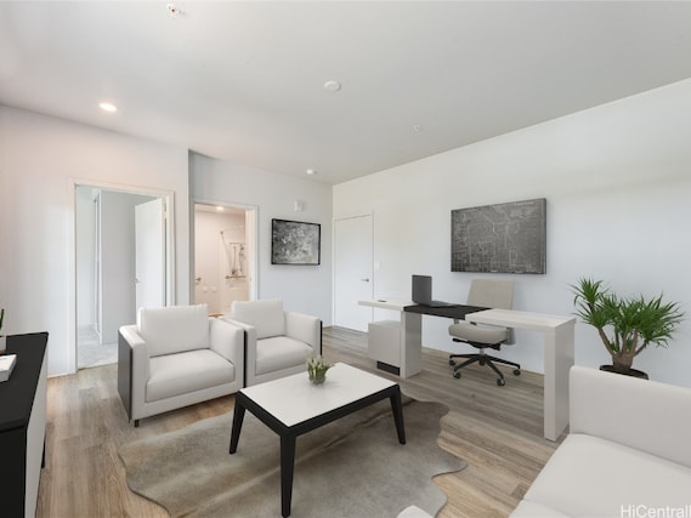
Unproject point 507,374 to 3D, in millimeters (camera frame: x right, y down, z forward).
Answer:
(1693, 1216, 3475)

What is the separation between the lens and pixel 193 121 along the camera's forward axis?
10.6 feet

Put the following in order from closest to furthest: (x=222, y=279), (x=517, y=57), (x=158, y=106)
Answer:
(x=517, y=57) < (x=158, y=106) < (x=222, y=279)

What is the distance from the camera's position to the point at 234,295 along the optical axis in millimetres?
7089

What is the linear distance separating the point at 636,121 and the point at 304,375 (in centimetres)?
352

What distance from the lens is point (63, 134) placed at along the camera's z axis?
316cm

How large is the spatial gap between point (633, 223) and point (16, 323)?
5767 millimetres

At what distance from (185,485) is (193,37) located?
105 inches

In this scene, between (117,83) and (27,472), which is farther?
(117,83)

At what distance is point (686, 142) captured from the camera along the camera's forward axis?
2.72 meters

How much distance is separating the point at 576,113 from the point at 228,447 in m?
4.13

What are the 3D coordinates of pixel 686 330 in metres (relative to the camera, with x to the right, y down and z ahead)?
(2.73, 0.57, 2.71)

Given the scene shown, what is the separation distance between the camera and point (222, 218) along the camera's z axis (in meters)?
6.97

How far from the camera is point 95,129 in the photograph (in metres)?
3.33

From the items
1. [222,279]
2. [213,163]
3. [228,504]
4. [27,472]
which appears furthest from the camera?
[222,279]

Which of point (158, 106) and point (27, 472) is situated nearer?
point (27, 472)

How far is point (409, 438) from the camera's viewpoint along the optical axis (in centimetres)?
219

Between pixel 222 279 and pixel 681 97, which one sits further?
pixel 222 279

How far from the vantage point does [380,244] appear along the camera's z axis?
5100 mm

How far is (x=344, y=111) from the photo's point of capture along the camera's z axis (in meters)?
3.07

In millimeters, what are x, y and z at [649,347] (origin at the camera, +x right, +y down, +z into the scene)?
(2582, 757, 2869)

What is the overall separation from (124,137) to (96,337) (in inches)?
120

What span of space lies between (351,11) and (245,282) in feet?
20.3
